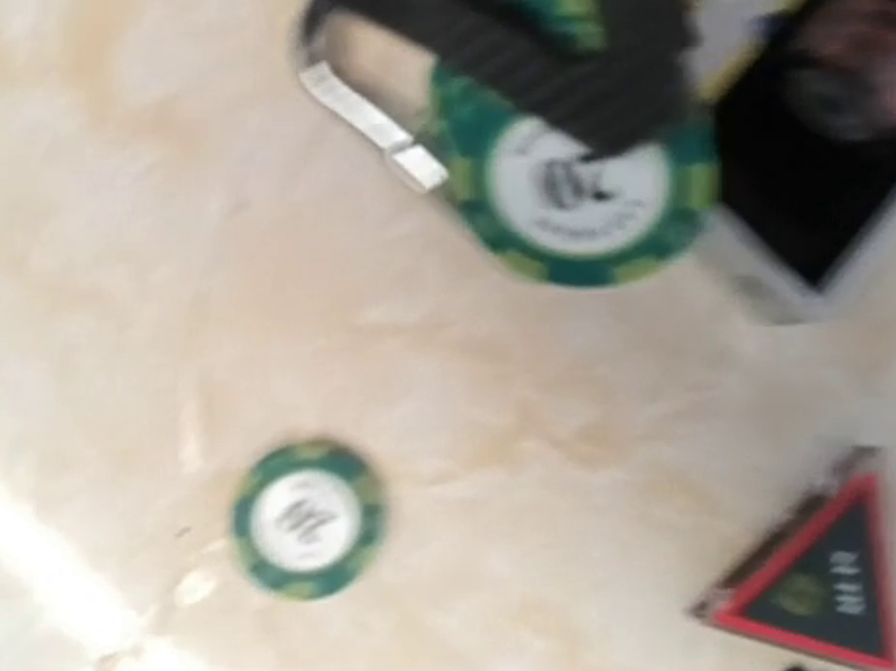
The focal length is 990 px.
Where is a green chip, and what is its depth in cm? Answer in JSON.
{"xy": [308, 507], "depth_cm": 25.4}
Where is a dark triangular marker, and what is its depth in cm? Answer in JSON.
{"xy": [811, 590], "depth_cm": 24.5}
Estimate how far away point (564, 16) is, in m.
0.137
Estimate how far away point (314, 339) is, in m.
0.266
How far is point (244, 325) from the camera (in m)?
0.267
